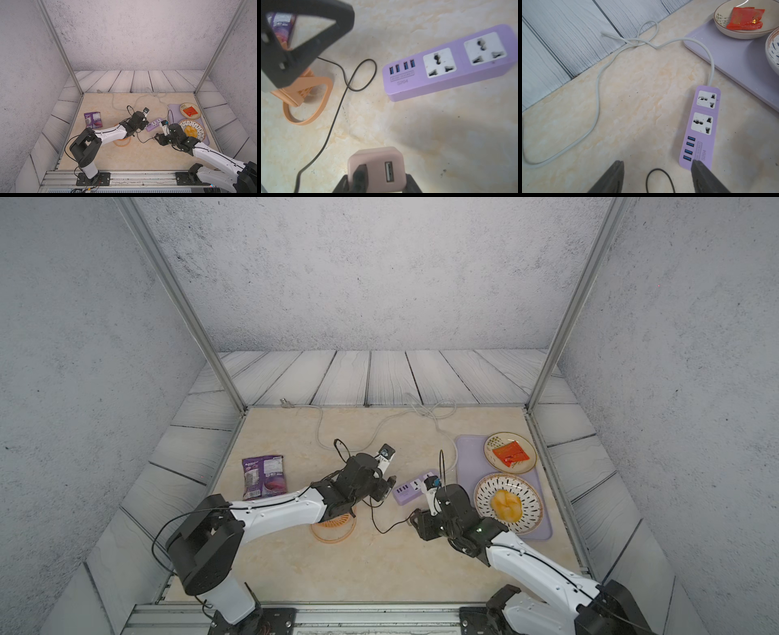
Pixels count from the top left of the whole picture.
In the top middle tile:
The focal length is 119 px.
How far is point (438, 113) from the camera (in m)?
0.16
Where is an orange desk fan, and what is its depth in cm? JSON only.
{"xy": [292, 95], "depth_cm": 20.4}
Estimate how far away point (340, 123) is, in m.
0.22
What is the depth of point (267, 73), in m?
0.08
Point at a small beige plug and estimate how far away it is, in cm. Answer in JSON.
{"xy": [376, 170], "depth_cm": 8.4}
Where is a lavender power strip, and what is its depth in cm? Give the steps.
Position in the image: (451, 63)
Edge pixels: (445, 43), (459, 85)
Size in the image = √((459 - 445)² + (85 - 43)²) = 44 px
Physical size ≈ 5.3 cm
Depth = focal length × physical size / size in the image = 119 × 5.3 / 44 = 14.3 cm
